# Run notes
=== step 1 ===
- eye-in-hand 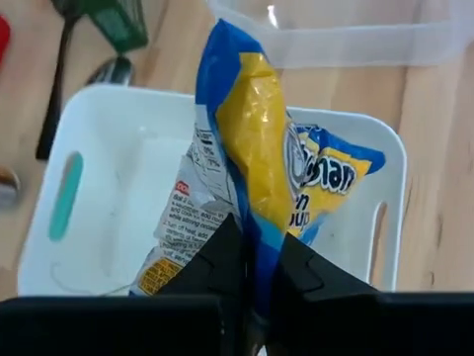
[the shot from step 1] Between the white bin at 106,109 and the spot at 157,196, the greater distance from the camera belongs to the spot at 157,196.
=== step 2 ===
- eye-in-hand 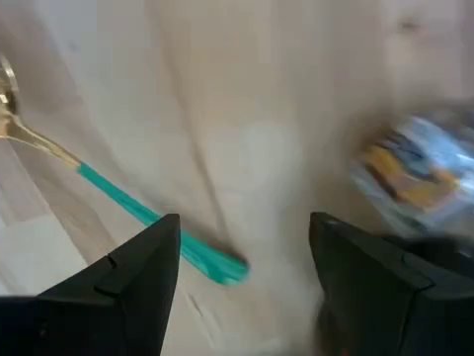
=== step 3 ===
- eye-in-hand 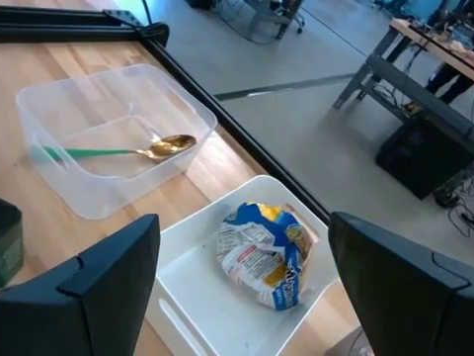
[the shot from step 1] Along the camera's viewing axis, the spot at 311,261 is 7 cm out.
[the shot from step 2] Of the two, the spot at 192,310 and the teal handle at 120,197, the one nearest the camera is the teal handle at 120,197.
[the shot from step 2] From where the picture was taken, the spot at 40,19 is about 13 cm away.
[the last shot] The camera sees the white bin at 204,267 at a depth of 36 cm.
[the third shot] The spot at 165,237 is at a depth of 29 cm.
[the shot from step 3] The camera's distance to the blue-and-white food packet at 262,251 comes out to 32 cm.
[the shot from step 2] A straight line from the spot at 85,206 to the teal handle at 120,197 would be 2 cm long.
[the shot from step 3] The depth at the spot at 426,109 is 239 cm.
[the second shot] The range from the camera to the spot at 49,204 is 17 cm.
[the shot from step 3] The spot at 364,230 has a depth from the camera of 9 cm.
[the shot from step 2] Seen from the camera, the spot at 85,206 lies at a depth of 17 cm.
